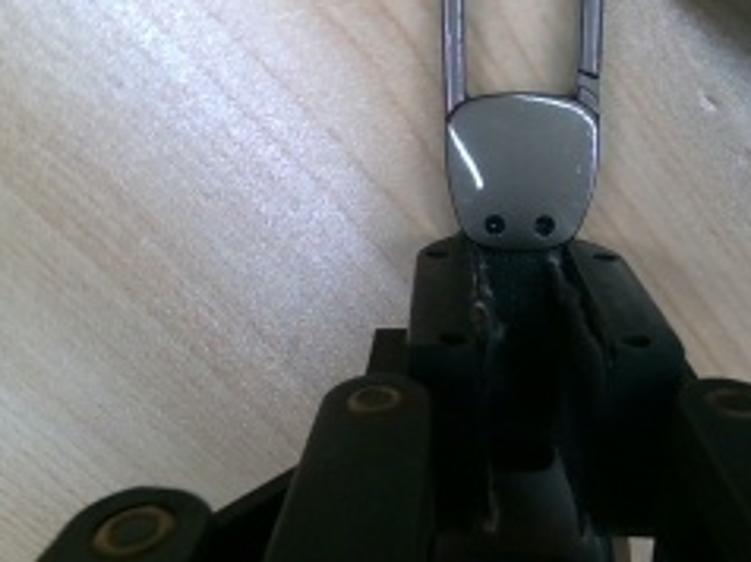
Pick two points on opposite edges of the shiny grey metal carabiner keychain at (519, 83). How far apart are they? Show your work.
Physical size ~ 2.0 cm
Endpoints: (446, 83), (597, 83)
Size in pixels = 597 - 446 = 151 px
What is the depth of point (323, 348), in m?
0.11
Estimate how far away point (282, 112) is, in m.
0.10
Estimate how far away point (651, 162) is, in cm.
10.0
